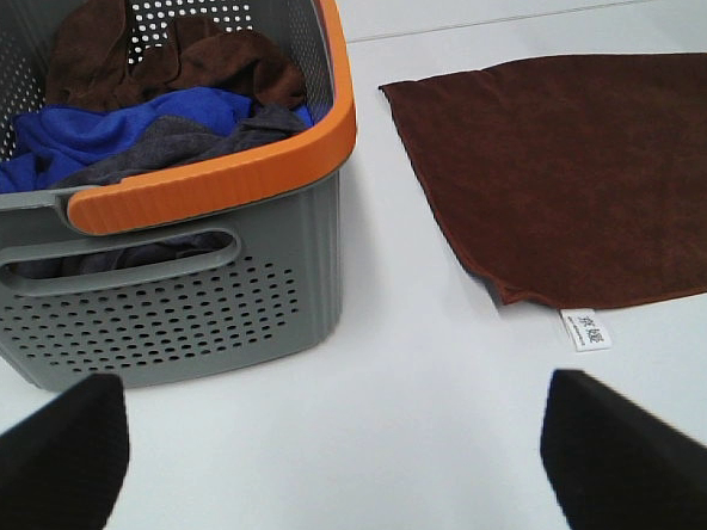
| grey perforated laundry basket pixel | column 170, row 296 |
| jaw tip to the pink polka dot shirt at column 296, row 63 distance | Pink polka dot shirt not found. |
